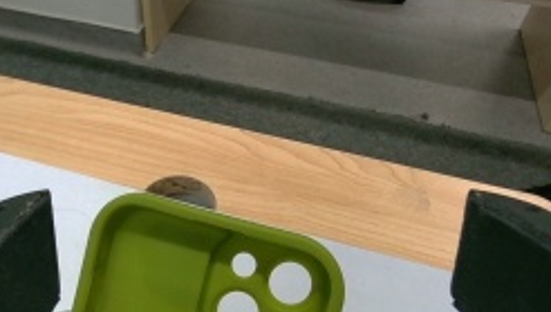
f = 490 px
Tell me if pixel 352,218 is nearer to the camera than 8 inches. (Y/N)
N
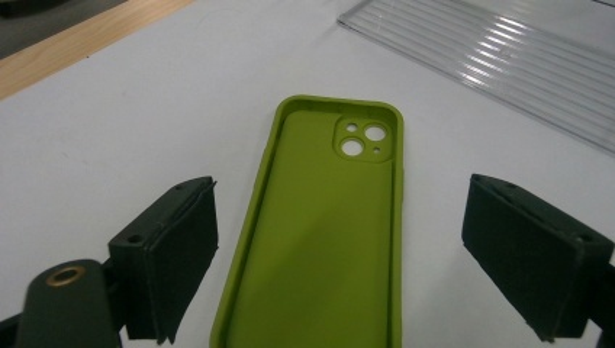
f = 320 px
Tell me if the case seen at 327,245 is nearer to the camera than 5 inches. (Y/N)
N
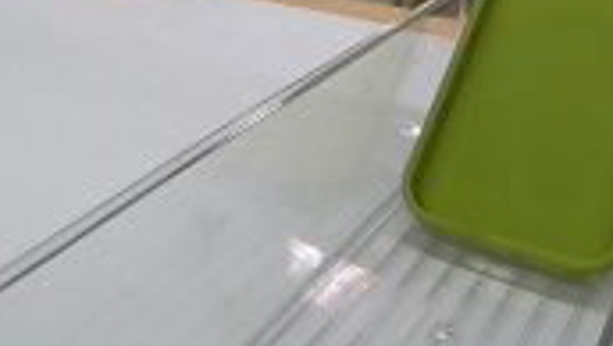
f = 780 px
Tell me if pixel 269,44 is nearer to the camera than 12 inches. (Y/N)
N
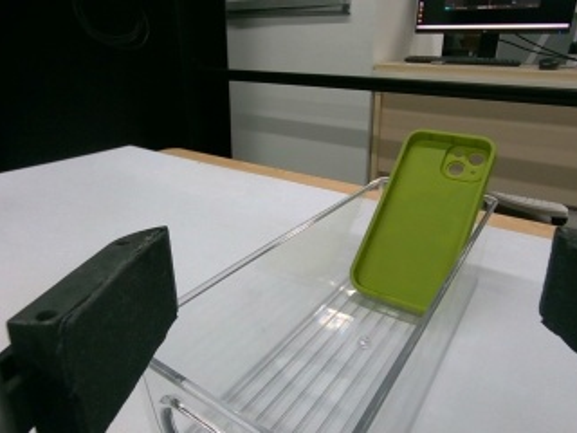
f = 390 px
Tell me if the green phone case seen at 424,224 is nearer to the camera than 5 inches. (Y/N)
N
